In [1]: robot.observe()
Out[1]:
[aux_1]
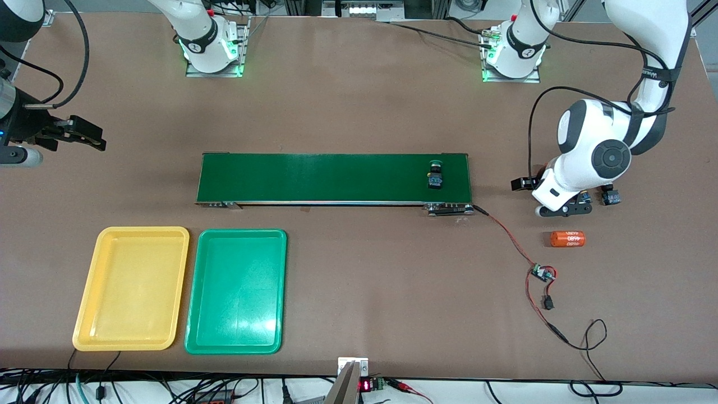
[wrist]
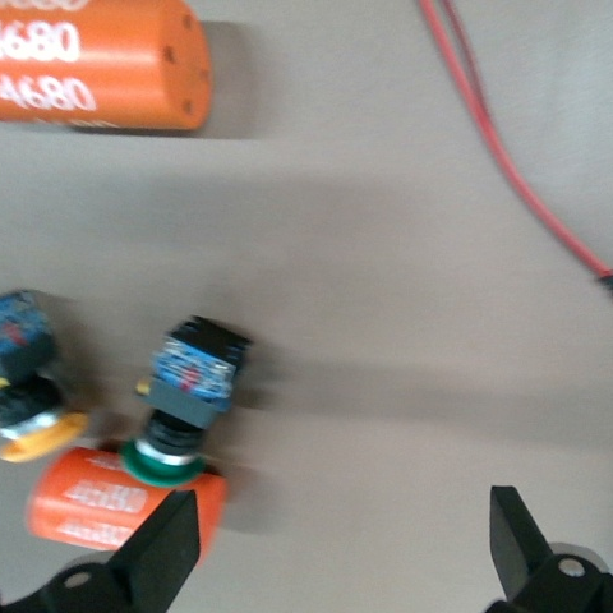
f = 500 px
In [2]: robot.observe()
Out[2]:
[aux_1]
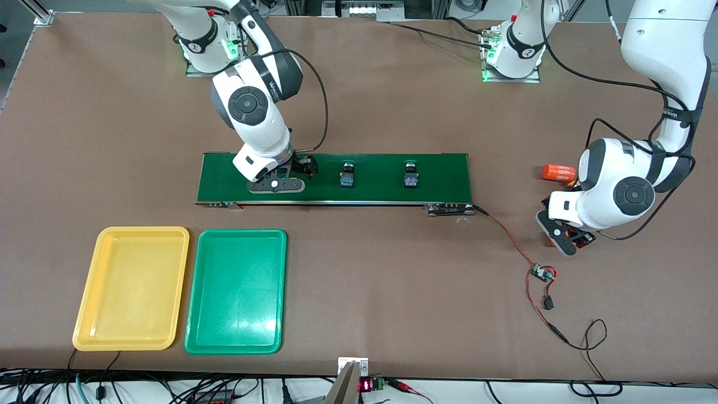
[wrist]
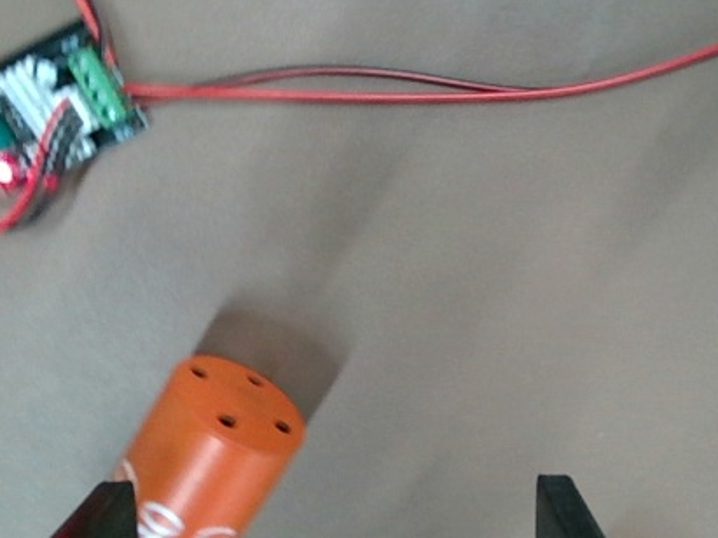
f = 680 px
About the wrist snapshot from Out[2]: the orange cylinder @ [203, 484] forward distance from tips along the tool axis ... 1.0 inches
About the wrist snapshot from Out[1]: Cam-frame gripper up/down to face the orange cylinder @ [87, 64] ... up
